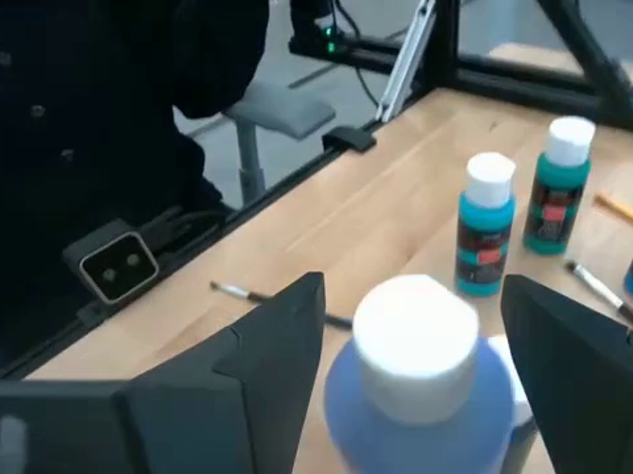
### How far is the teal bottle seen at (563,165) displaced sideways from the gripper fingers? I need it in centimetres.
right: 10.7

### Distance between end-effector fingertips and the white cap seen at (414,320)? I need it in centimetres. Number only.
1.8

### What's the image-vertical offset of the teal bottle seen at (563,165) from the gripper's line in the wrist camera? I need it in centimetres.
up: 0.4

